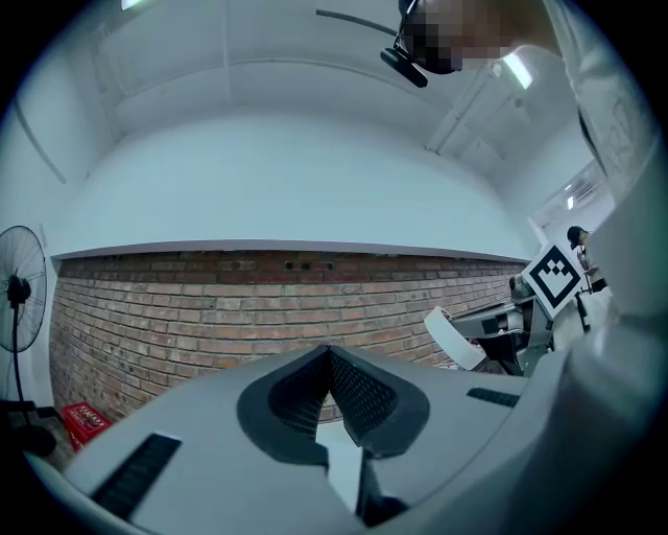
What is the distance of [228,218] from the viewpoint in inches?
23.89

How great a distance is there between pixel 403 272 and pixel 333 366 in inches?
35.07

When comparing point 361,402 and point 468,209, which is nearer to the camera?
point 361,402

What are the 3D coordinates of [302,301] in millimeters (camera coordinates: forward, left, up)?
(692, 143, -156)

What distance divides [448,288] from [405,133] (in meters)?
1.973

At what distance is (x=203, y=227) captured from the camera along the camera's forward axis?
1.853ft

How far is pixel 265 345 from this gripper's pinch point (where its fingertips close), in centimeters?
62.1

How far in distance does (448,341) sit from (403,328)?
0.697 meters

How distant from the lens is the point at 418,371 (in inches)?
2.68

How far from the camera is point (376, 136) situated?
126.7 cm

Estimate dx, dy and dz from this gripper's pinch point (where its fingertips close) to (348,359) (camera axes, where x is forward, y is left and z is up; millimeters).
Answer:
(-24, 0, -2)

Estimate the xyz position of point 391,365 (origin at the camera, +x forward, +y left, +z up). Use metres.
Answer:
(0.078, -0.033, -0.056)

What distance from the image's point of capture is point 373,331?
710mm

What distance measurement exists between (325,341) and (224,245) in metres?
0.608

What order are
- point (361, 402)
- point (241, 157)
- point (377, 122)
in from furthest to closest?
point (377, 122) → point (241, 157) → point (361, 402)

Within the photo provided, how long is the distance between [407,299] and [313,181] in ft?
2.752

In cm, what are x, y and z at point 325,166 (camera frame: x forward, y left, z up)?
(87.6, 5.4, 62.2)

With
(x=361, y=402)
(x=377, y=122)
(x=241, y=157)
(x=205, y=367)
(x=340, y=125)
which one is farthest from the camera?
(x=377, y=122)

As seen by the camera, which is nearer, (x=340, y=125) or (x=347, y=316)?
(x=347, y=316)

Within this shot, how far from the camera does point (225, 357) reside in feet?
1.721

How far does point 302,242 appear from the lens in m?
0.670

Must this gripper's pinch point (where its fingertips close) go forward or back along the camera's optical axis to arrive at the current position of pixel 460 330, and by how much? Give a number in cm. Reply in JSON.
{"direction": "forward", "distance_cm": 6.2}

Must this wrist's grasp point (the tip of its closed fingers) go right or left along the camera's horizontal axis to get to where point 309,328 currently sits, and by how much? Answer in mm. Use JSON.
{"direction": "left", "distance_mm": 114}

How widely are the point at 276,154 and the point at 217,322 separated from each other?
998 mm

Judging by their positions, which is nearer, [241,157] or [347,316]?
[347,316]

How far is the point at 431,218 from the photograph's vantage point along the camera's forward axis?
943 millimetres

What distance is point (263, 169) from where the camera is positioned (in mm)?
761
